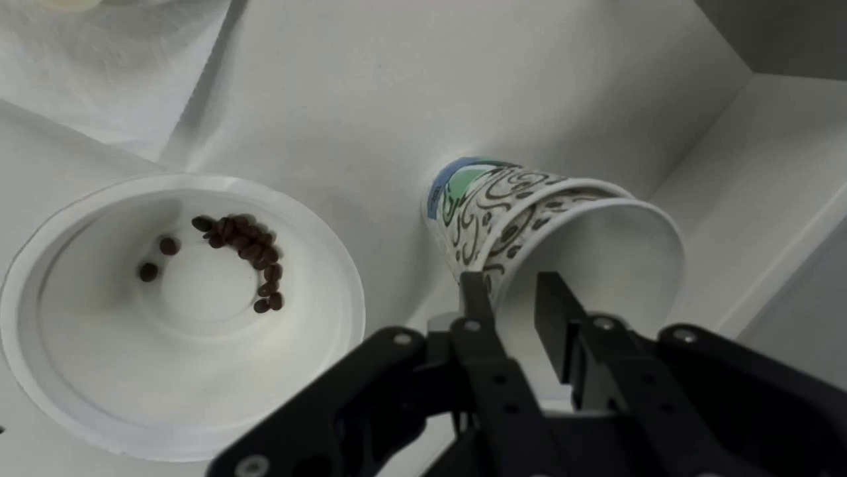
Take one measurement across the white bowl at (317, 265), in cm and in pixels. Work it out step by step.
Physical size ≈ 14.9 cm
Edge pixels: (40, 408), (302, 205)
Size in the image = √((302 − 40)² + (408 − 205)²) = 331 px
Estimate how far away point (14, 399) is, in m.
0.267
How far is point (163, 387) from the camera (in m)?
0.265
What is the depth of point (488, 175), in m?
0.236
